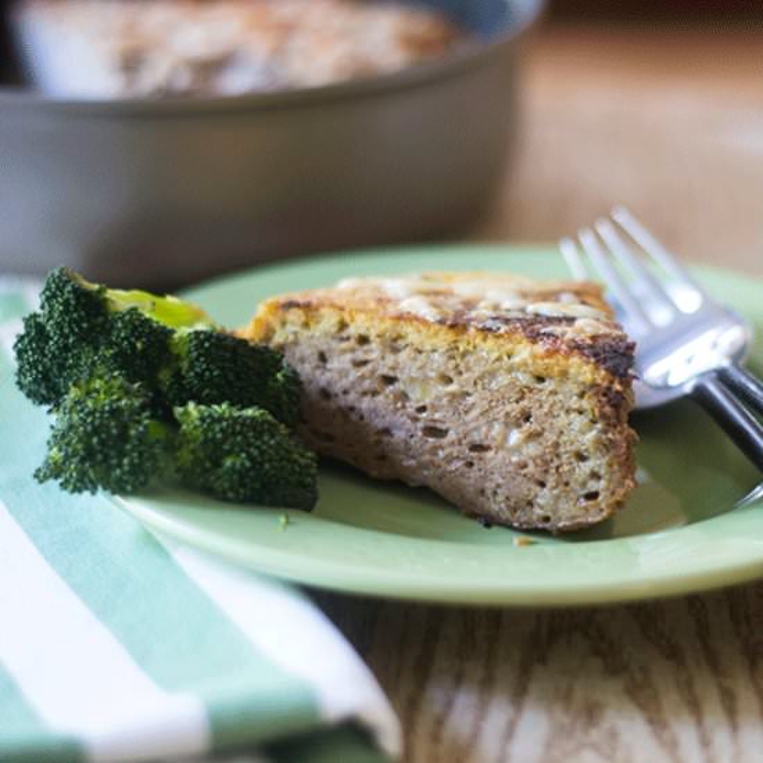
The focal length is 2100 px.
Measured from the camera, the fork tine located at <613, 280> is 65.8cm away.
The picture puts the green broccoli located at <158, 398> at a depth of 55.3cm.
The nearer to the camera, of the spot at <422, 40> and the spot at <214, 164>, is the spot at <214, 164>.
Of the spot at <694, 250> and the spot at <669, 573>, the one sitting further away is the spot at <694, 250>.
